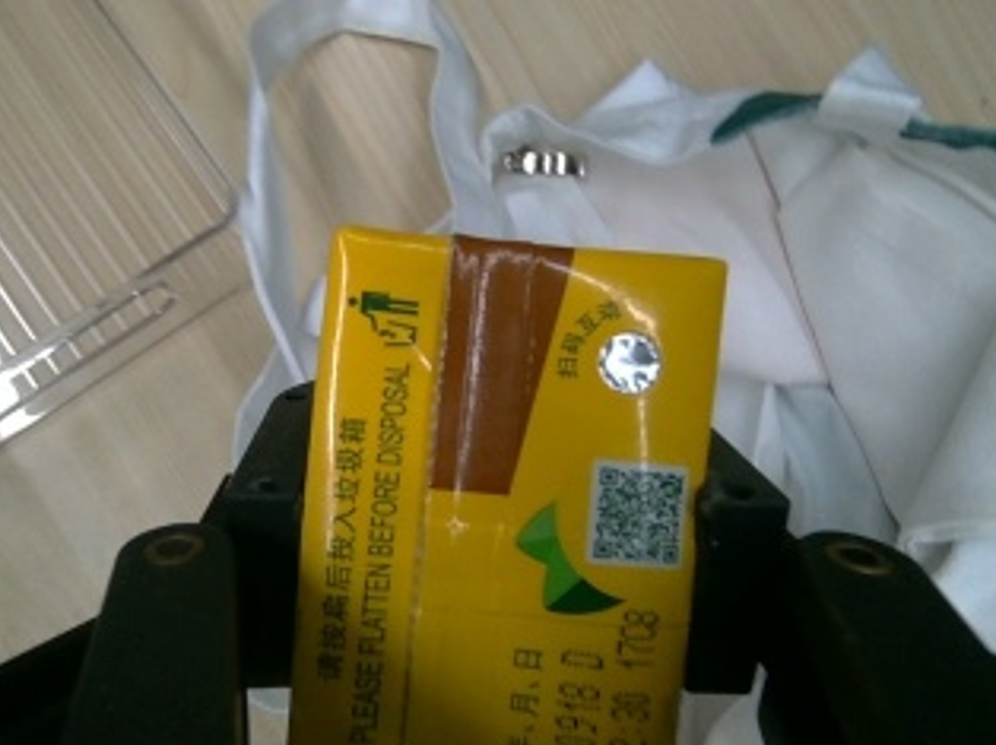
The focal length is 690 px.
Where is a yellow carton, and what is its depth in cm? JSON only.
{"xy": [515, 372], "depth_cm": 7.2}
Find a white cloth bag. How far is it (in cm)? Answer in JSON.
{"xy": [889, 220], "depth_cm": 22.4}
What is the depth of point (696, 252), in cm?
26.0
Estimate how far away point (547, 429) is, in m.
0.072
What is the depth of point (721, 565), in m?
0.073
